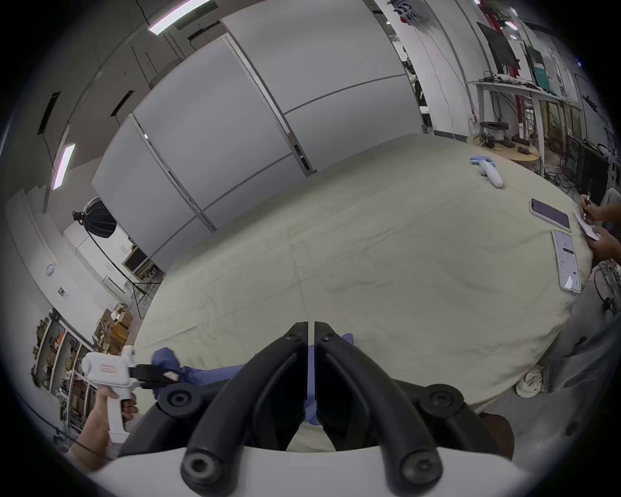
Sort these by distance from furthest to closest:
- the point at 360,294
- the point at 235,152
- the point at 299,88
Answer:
the point at 235,152 > the point at 299,88 > the point at 360,294

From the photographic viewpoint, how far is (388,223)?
46.4 centimetres

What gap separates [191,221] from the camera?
1.48 m

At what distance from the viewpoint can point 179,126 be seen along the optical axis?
3.290 feet

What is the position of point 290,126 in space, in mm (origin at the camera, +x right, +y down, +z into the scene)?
(-149, -925, 1186)

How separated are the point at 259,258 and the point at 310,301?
298 millimetres

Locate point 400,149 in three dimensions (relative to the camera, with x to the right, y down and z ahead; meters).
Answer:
(0.473, -0.519, 0.796)

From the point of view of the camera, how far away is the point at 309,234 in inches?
23.42

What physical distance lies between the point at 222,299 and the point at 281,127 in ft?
4.14

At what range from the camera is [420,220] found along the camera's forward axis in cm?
41.7

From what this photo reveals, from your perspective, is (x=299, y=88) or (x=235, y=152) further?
(x=235, y=152)

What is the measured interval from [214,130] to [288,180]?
2.432ft

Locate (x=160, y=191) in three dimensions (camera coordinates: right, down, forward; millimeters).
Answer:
(-1357, -522, 1252)

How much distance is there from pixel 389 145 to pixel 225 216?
4.643 feet

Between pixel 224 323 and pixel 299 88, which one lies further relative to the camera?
pixel 299 88

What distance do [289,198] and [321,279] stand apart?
606 millimetres

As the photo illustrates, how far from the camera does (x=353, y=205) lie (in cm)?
59.7

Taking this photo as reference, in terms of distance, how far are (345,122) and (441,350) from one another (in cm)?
153.5

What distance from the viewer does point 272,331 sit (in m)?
0.39

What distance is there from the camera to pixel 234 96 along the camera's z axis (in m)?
0.98

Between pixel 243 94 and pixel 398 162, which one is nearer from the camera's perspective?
pixel 398 162

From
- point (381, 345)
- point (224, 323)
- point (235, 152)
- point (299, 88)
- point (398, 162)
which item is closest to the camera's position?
point (381, 345)

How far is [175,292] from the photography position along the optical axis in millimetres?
788
